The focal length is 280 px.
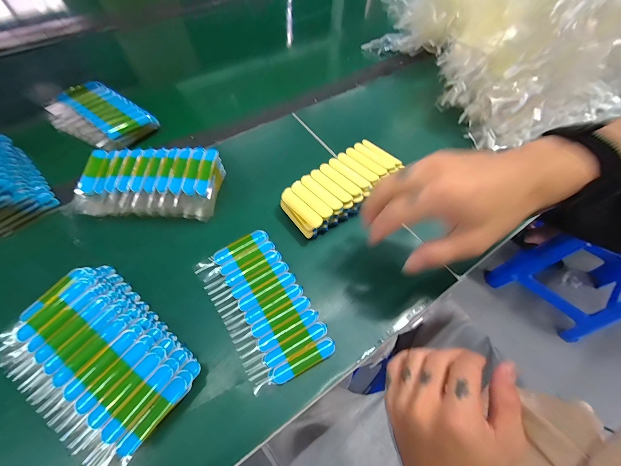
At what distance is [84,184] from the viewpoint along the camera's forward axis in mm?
328

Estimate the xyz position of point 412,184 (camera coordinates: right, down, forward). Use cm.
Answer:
(7.7, -3.7, 21.1)

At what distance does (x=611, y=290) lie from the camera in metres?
1.12

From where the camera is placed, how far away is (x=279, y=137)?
44.4cm

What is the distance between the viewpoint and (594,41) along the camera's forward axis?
331 mm

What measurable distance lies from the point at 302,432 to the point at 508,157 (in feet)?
1.42

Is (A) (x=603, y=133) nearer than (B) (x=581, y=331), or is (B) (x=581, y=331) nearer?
(A) (x=603, y=133)

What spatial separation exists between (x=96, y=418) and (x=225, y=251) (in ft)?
0.56

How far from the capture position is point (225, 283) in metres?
0.30

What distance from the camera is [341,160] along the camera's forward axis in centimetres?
35.2

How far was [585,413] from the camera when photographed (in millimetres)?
365

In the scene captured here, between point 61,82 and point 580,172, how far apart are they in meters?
1.65

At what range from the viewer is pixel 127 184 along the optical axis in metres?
0.32

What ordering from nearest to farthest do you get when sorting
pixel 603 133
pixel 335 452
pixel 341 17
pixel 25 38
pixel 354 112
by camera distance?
pixel 603 133 → pixel 335 452 → pixel 354 112 → pixel 25 38 → pixel 341 17

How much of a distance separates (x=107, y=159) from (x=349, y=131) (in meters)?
0.37

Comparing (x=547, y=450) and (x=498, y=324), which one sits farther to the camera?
(x=498, y=324)

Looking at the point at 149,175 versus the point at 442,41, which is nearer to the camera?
the point at 149,175

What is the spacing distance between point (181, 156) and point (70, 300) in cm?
18.6

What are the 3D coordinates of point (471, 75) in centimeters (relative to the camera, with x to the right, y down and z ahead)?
(25.1, -24.5, 43.1)

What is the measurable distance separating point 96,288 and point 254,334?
0.16 metres

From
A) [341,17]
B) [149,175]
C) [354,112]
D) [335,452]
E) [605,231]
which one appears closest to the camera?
[149,175]

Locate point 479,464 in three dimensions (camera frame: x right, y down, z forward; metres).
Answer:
(0.108, 0.148, 0.178)

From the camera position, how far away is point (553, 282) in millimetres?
1188
